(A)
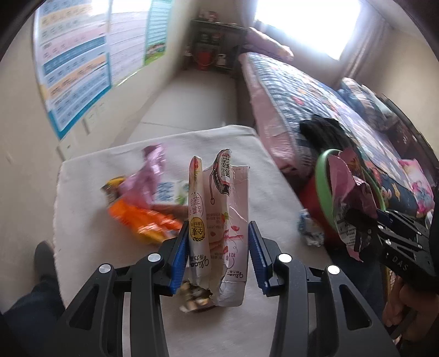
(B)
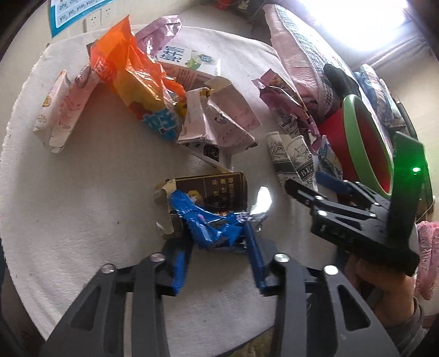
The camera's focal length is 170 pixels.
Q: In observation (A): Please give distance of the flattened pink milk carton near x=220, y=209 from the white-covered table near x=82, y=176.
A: In the real scene, the flattened pink milk carton near x=220, y=209 and the white-covered table near x=82, y=176 are separated by 34.7 cm, point to point.
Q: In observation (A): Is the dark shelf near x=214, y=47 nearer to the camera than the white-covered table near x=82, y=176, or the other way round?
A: Out of the white-covered table near x=82, y=176 and the dark shelf near x=214, y=47, closest to the camera is the white-covered table.
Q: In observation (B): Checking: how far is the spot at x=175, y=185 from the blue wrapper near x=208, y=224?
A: Measured point to point, the spot at x=175, y=185 and the blue wrapper near x=208, y=224 are 5.1 cm apart.
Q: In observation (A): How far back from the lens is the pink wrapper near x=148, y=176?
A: The pink wrapper near x=148, y=176 is at a depth of 24.9 cm.
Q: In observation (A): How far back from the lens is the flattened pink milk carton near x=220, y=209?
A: The range from the camera to the flattened pink milk carton near x=220, y=209 is 10.9 cm.
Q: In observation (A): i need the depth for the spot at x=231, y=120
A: Looking through the camera, the spot at x=231, y=120 is about 129.1 cm away.
